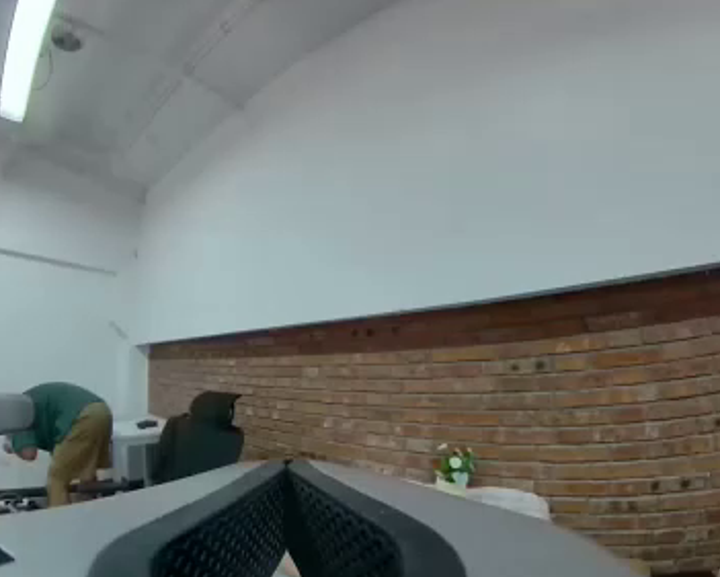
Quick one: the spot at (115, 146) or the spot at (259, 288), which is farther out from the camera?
spot at (115, 146)

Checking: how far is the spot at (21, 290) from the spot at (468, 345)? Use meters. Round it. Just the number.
3.5

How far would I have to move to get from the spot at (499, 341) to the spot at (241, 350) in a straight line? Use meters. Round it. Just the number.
1.5

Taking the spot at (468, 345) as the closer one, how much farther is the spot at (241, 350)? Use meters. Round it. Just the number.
0.7

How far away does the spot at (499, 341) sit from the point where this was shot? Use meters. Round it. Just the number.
1.1

